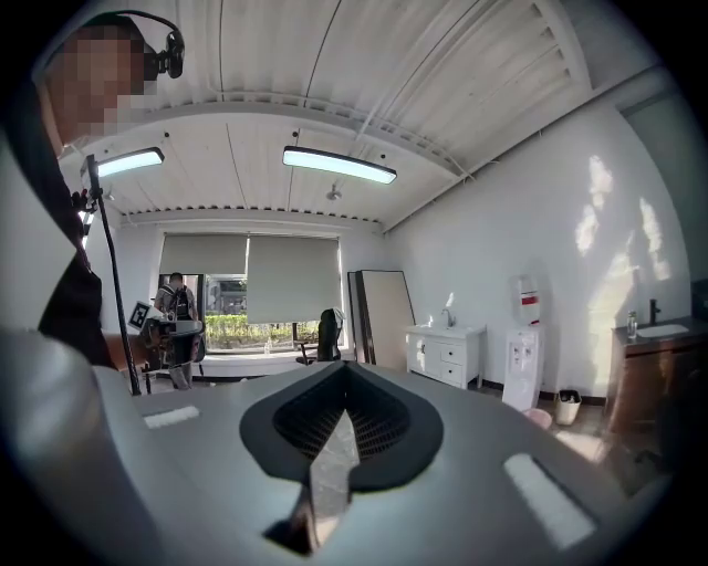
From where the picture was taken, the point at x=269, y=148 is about 149 cm away.
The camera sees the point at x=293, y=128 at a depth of 130 cm.
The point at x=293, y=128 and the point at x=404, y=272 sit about 287 cm from each other.
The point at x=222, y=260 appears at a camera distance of 261 cm.
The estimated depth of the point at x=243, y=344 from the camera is 258 cm.
